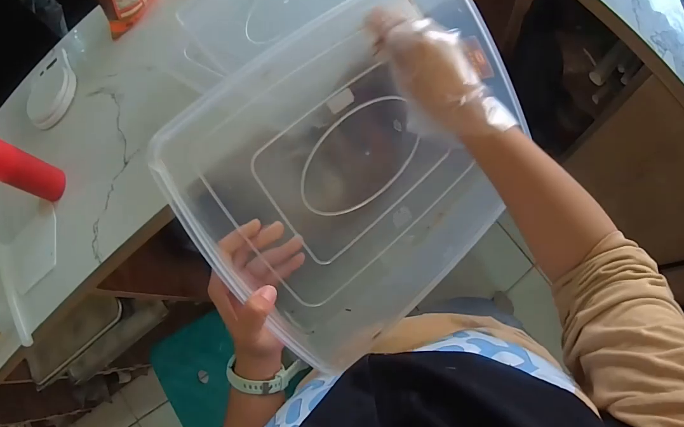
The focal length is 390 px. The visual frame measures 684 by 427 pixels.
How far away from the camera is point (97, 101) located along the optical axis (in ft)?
2.04

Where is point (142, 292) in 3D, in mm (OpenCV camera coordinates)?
(-417, 172, 734)

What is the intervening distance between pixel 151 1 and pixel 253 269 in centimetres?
64.0

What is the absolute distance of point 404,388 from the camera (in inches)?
9.25

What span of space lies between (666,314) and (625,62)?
0.87m

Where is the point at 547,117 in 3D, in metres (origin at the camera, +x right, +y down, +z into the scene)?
(0.554, -0.253, 0.929)

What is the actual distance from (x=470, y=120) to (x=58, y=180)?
0.67m

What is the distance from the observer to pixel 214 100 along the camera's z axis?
26.0cm

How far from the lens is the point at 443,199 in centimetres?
47.1

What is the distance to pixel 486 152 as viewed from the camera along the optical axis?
333 mm

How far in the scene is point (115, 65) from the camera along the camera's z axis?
25.05 inches

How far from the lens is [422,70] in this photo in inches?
13.21

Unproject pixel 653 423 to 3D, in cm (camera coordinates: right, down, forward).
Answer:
(16.2, 11.6, 13.4)

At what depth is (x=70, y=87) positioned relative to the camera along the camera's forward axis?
2.050 ft

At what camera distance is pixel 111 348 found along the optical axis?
2.797ft
